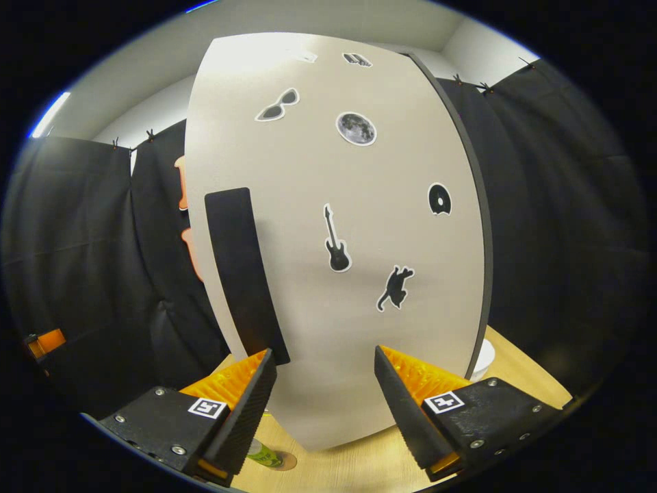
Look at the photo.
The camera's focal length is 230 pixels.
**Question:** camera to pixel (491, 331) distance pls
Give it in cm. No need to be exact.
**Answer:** 72 centimetres from the camera.

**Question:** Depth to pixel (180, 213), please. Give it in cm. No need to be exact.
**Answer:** Pixel (180, 213) sits about 80 centimetres away.

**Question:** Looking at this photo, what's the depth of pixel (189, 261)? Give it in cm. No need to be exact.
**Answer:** It's 83 centimetres away.

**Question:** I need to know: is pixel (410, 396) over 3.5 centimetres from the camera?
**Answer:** yes

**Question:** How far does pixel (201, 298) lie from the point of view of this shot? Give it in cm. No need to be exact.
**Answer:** 86 centimetres, roughly.

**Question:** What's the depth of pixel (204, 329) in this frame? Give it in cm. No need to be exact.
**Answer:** Roughly 91 centimetres from the viewpoint.

